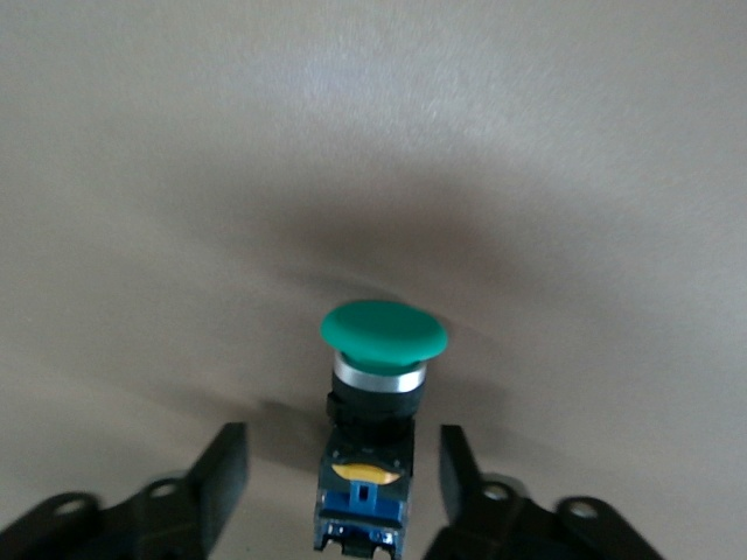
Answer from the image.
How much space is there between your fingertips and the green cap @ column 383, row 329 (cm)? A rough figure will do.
5 centimetres
